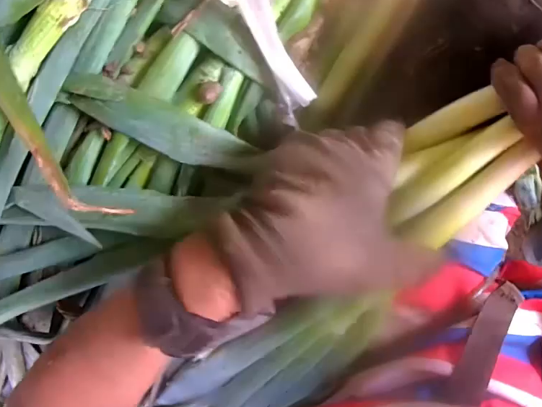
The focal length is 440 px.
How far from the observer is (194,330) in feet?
0.766

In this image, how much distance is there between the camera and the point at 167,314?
0.218 m

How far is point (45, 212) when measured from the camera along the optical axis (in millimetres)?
269

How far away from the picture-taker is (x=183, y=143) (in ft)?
0.976

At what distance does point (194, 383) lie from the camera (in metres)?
0.331

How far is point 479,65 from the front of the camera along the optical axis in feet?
0.994

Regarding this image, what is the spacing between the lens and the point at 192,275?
0.758ft

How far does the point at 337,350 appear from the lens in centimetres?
29.9

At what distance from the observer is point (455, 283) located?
321mm
